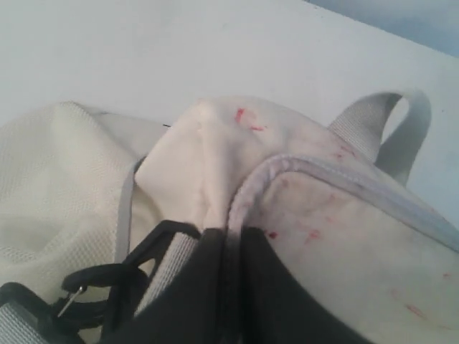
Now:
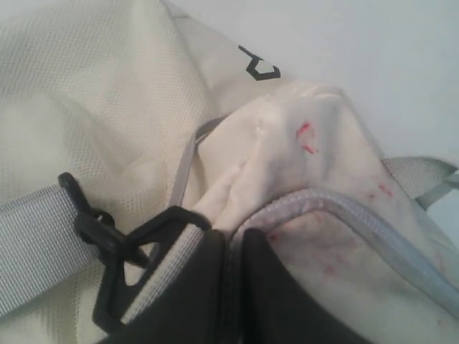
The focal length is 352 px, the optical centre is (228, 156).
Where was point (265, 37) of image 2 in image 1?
[172, 112]
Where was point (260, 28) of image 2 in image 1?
[164, 105]
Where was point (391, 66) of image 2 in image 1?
[302, 99]
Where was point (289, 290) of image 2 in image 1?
on the gripper
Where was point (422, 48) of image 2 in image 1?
[327, 75]
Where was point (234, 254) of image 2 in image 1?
on the gripper
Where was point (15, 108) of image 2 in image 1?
out of view
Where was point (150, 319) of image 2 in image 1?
on the gripper
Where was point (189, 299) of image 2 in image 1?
on the gripper
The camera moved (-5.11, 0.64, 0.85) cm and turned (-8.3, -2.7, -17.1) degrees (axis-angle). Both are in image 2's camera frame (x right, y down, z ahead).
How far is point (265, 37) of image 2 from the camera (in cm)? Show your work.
Match in image 1: (172, 112)
Lens distortion: small
With the camera's turn undone = (172, 112) rotated by (8.3, 2.7, 17.1) degrees = (211, 47)
Parallax in x = 211 - 265 = -54 px
Pixels from centre = 211 - 228 = -17 px
Depth = (focal length * move right - pixels from centre * move ahead) / parallax = (352 * (-5.11) - (-17) * 0.85) / (-54) = (-1798.72 - (-14.45)) / (-54) = -1784.27 / (-54) = 33.0 cm
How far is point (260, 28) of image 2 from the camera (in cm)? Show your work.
Match in image 1: (164, 105)
Lens distortion: small
With the camera's turn undone = (164, 105) rotated by (8.3, 2.7, 17.1) degrees = (205, 38)
Parallax in x = 205 - 260 = -55 px
Pixels from centre = 205 - 228 = -23 px
Depth = (focal length * move right - pixels from centre * move ahead) / parallax = (352 * (-5.11) - (-23) * 0.85) / (-55) = (-1798.72 - (-19.55)) / (-55) = -1779.17 / (-55) = 32.3 cm
